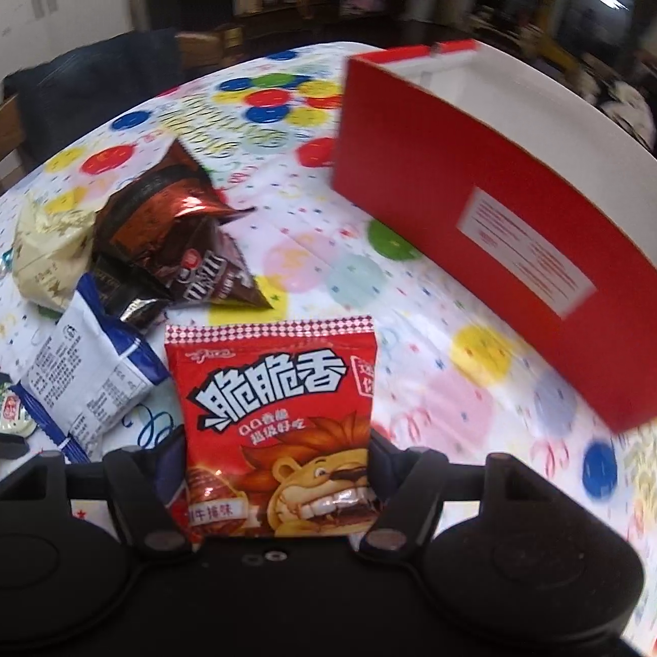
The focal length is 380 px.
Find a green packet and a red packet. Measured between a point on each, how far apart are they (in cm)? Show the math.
Green packet: pixel (3, 414), depth ≈ 16.5 cm
Red packet: pixel (275, 400), depth ≈ 13.1 cm
Gap across the image ≈ 15.1 cm
Depth gap = 16.5 − 13.1 = 3.4 cm
Distance = √(gap across the image² + depth gap²) = √(15.1² + 3.4²) = 15.5 cm
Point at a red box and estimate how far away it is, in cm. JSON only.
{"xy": [525, 192], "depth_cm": 14.1}
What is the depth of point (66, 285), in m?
0.181
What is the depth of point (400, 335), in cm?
20.4
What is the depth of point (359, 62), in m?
0.162
